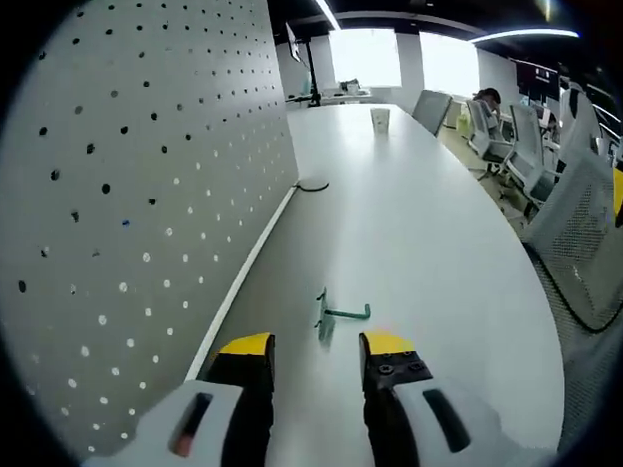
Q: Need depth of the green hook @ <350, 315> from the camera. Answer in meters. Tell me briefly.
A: 0.160m, roughly.
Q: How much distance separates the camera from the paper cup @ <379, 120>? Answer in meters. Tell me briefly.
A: Looks like 0.604m.
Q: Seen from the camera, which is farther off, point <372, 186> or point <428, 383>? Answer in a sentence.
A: The farther one is point <372, 186>.
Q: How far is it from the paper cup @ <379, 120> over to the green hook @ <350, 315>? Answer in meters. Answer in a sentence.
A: I get 0.654m.
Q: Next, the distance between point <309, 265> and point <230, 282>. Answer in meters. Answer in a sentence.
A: I get 0.083m.
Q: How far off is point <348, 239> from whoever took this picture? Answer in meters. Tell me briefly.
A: About 0.243m from the camera.
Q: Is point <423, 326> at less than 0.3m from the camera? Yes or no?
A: Yes
